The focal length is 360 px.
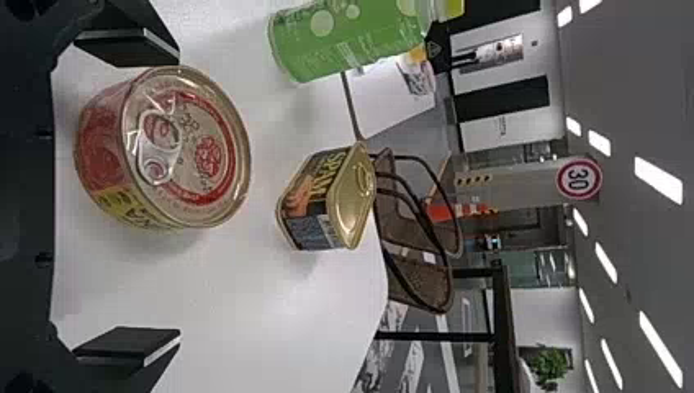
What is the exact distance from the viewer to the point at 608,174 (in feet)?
16.728

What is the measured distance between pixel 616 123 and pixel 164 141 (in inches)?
229.05

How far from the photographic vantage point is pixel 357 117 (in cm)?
76.1

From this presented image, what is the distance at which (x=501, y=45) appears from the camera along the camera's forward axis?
7.149 metres

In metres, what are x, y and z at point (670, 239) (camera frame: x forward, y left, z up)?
(3.736, -3.376, -0.475)

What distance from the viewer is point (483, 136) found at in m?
7.509

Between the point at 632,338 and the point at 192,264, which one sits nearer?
the point at 192,264

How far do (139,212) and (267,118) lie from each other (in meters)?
0.146

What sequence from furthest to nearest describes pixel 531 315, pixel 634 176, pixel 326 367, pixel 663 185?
pixel 531 315 > pixel 634 176 > pixel 663 185 > pixel 326 367

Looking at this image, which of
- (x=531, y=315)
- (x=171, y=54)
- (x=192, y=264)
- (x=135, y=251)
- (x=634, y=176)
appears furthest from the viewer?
(x=531, y=315)

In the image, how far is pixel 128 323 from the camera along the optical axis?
156mm

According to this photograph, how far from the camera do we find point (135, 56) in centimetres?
13.4

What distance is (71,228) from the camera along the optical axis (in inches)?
5.50

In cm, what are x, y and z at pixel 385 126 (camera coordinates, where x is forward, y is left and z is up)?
(94.1, -8.9, 18.0)

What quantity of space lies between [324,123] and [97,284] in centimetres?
26.1

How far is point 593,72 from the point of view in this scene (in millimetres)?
5225

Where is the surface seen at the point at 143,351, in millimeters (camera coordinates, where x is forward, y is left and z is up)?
(119, 70, -53)

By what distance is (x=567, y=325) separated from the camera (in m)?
7.240

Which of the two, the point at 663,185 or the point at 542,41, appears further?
the point at 542,41

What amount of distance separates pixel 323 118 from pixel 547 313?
8.696 m

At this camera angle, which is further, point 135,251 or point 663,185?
point 663,185

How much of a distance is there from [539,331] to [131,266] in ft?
28.755

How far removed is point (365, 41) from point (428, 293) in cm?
114.7
